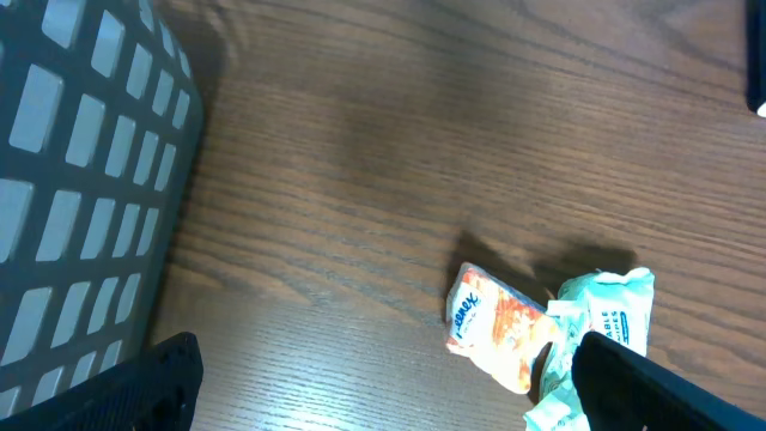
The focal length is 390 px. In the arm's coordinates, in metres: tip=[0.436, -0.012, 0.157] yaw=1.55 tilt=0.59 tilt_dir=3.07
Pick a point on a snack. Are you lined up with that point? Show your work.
Snack: pixel (504, 329)
Where the gripper would land: (375, 300)
Error right in the picture ≈ 0.071 m
Error up in the picture ≈ -0.013 m
Picture right, in the arm's axes = (cos(yaw), sin(yaw)) = (cos(1.55), sin(1.55)) = (0.021, 1.000)
Picture up, in the arm's axes = (-sin(yaw), cos(yaw)) = (-1.000, 0.021)
Move = error right × picture right + error up × picture up = 0.071 × (0.021, 1.000) + (-0.013) × (-1.000, 0.021) = (0.014, 0.071) m
New position = tip + move = (0.436, -0.012) + (0.014, 0.071) = (0.450, 0.059) m
Distance to move = √(0.014² + 0.071²) = 0.072 m
Lined up (within 0.02 m)? 0.072 ≥ 0.02, so no
